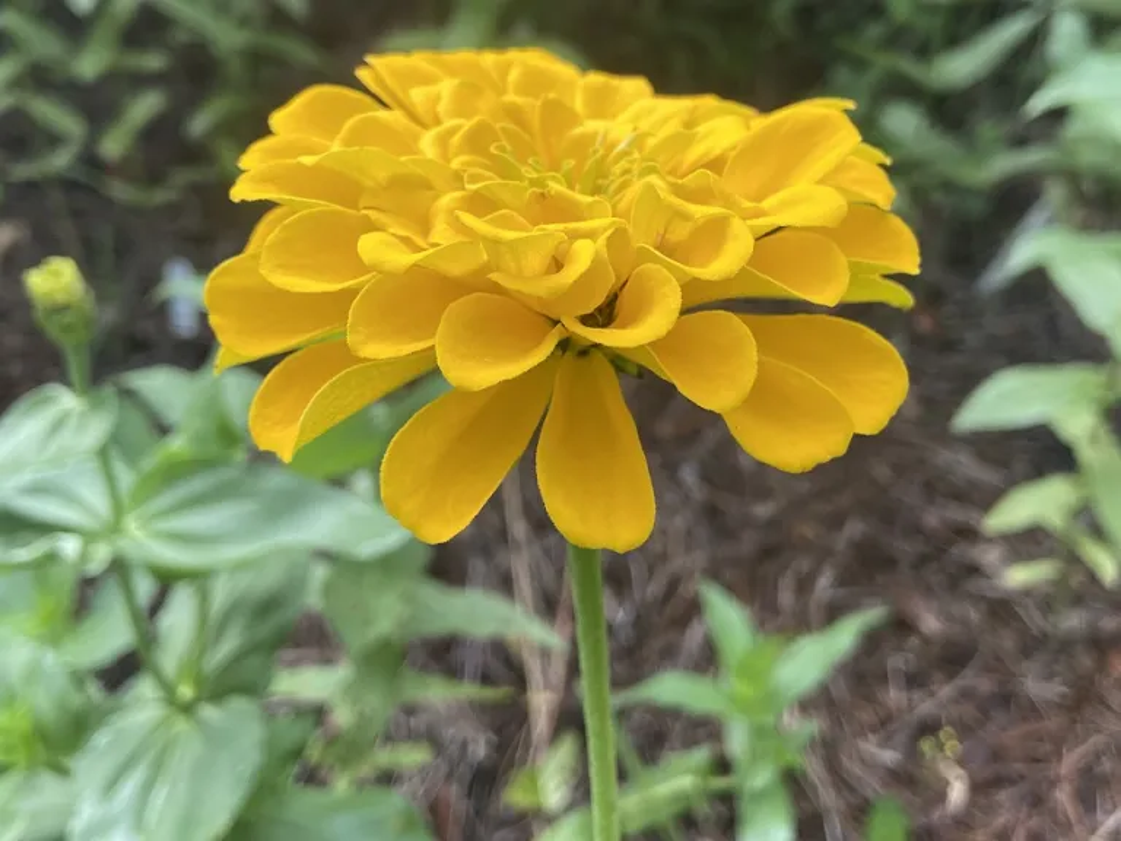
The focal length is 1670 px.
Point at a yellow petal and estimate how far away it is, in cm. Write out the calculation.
Pixel: (594, 460)
Edges: (575, 354), (610, 549)
Span in pixels = sqrt((610 - 575)**2 + (549 - 354)**2) = 198 px
Physical span ~ 2.6 cm
Distance = focal length * physical span / span in pixels = 1670 * 2.6 / 198 = 21.9 cm
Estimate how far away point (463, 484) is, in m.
0.22
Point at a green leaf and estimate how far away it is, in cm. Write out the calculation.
Pixel: (247, 517)
Edges: (127, 517), (407, 535)
Span in pixels = sqrt((407 - 127)**2 + (535 - 517)**2) = 281 px
Physical span ~ 4.9 cm
Distance = focal length * physical span / span in pixels = 1670 * 4.9 / 281 = 29.1 cm
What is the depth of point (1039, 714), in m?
0.39
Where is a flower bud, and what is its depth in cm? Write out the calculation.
Pixel: (62, 301)
Edges: (44, 260), (81, 345)
Span in pixels = sqrt((81 - 44)**2 + (345 - 260)**2) = 93 px
Physical span ~ 1.5 cm
Distance = focal length * physical span / span in pixels = 1670 * 1.5 / 93 = 26.9 cm
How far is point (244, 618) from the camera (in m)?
0.31
